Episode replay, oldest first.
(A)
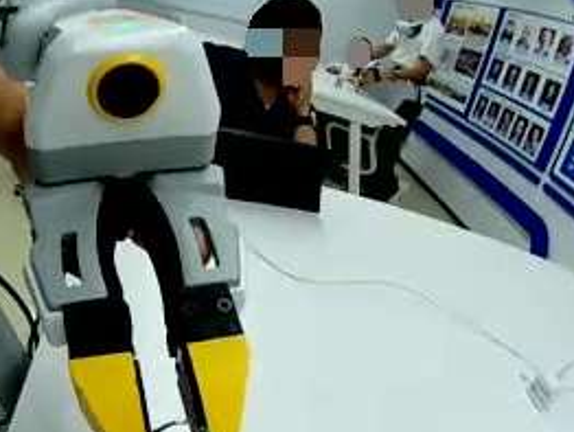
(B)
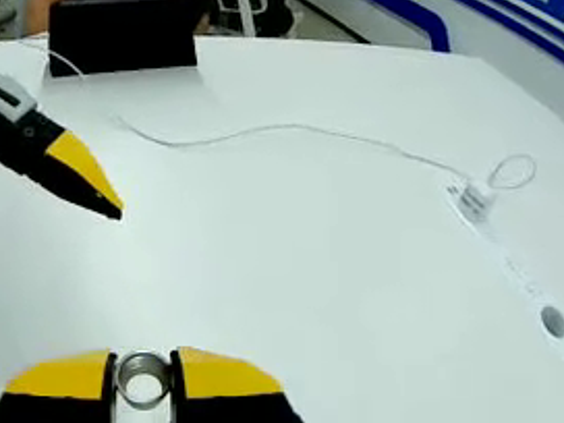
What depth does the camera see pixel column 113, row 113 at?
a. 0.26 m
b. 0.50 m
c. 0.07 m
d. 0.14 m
b
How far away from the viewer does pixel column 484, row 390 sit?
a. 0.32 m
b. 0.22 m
a
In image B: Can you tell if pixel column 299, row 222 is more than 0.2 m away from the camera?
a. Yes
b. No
a
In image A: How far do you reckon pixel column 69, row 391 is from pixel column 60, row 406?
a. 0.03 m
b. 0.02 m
b
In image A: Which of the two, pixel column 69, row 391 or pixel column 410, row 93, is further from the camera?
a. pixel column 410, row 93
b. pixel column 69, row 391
a
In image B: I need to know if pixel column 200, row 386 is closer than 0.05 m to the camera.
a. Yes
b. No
b
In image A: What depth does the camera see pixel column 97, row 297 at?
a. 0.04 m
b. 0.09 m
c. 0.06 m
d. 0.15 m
d
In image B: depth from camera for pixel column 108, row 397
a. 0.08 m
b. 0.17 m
a
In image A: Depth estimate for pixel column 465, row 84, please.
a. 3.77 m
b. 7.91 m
a
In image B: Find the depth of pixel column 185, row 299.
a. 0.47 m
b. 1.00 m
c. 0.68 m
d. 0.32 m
d
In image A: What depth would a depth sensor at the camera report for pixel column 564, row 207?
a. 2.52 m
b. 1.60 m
a
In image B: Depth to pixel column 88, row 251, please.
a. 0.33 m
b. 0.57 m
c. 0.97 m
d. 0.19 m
a
